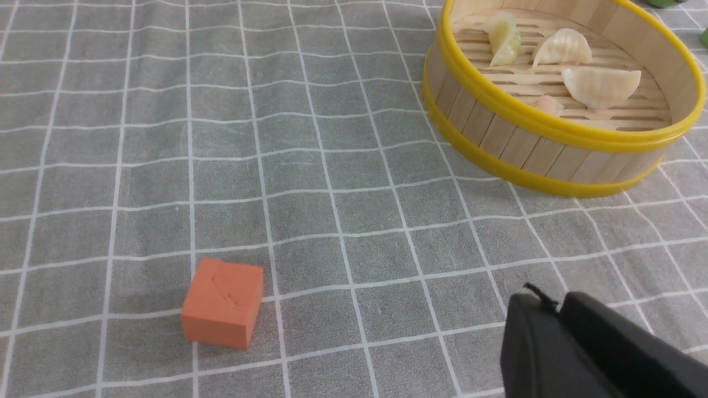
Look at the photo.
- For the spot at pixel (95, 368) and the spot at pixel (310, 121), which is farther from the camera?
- The spot at pixel (310, 121)
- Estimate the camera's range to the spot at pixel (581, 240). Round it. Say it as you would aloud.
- Thirty-nine centimetres
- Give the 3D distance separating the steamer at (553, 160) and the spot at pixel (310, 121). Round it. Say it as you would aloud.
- Nineteen centimetres
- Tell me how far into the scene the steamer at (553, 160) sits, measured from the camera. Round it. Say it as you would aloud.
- Thirty-seven centimetres
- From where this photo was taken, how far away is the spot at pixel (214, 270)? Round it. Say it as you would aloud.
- Twenty-eight centimetres
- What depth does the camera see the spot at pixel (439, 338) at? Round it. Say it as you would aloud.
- Thirty-two centimetres
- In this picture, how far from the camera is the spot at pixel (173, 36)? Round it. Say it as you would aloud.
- Forty-four centimetres
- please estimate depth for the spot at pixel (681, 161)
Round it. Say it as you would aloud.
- Forty-seven centimetres
